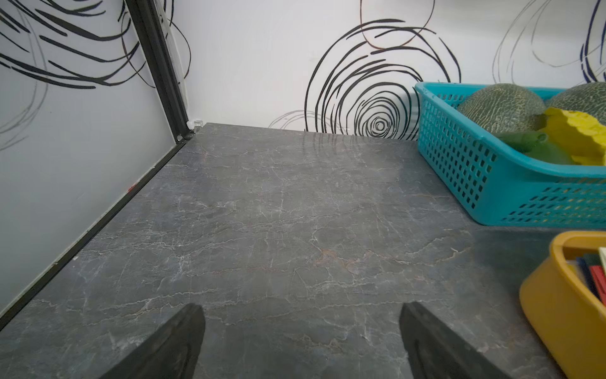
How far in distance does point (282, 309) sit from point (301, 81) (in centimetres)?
37.0

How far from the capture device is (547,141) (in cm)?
24.4

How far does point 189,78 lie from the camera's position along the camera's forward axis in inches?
16.70

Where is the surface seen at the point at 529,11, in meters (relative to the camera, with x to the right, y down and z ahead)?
(0.358, -0.263, 0.331)

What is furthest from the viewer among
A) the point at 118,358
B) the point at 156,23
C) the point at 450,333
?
the point at 156,23

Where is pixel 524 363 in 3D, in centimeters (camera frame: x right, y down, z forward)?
(17.9, 12.9, 16.8)

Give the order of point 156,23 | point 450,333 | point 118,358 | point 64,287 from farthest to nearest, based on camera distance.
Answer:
1. point 156,23
2. point 64,287
3. point 118,358
4. point 450,333

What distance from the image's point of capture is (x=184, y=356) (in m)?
0.08

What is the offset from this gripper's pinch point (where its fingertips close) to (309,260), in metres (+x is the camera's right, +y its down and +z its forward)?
(0.009, 0.018, 0.129)

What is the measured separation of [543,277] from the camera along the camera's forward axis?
6.92 inches

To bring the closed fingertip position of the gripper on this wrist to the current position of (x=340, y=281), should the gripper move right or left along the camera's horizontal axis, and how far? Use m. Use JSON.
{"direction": "right", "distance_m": 0.039}

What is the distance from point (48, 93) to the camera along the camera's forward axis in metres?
0.24

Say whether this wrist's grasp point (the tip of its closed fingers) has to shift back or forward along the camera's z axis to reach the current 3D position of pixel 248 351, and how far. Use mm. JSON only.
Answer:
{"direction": "forward", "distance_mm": 70}

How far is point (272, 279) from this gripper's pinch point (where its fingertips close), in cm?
12.0

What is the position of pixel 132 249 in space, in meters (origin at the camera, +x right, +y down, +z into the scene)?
(-0.181, 0.059, 0.228)

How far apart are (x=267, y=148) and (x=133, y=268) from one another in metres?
0.26

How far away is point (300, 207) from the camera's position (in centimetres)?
28.4

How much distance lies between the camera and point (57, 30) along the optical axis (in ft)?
0.80

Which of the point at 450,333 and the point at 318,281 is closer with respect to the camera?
the point at 450,333

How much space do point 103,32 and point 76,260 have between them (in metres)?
0.29

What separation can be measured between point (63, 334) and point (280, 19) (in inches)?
17.95

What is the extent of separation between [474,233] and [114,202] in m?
0.49

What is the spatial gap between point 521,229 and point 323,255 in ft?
0.86

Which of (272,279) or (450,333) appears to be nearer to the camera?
(450,333)

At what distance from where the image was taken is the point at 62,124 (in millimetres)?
250

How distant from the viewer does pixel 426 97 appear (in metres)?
0.33

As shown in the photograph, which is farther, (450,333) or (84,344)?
(84,344)
